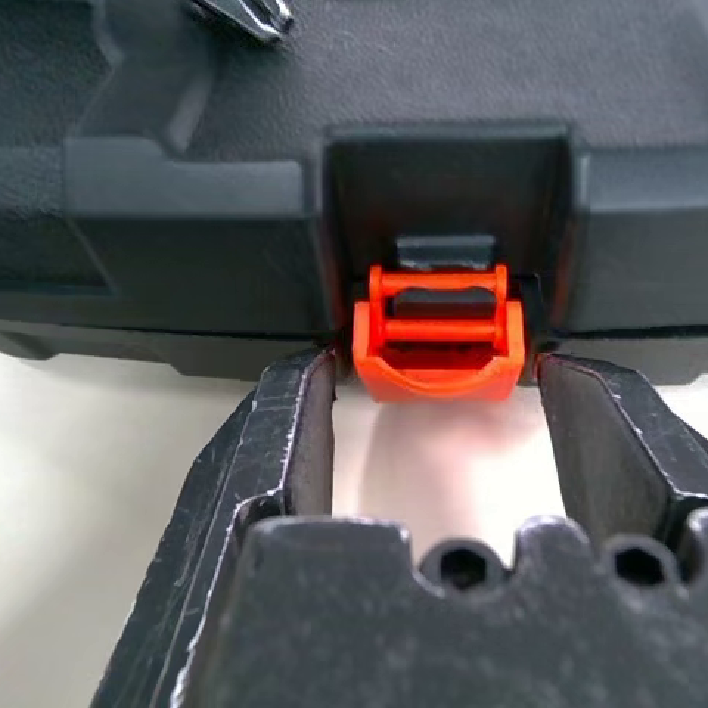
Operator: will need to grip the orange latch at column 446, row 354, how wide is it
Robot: 2.7 centimeters
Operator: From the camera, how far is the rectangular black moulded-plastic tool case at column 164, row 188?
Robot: 8.1 centimeters
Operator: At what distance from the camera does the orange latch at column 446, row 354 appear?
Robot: 10.1 centimeters
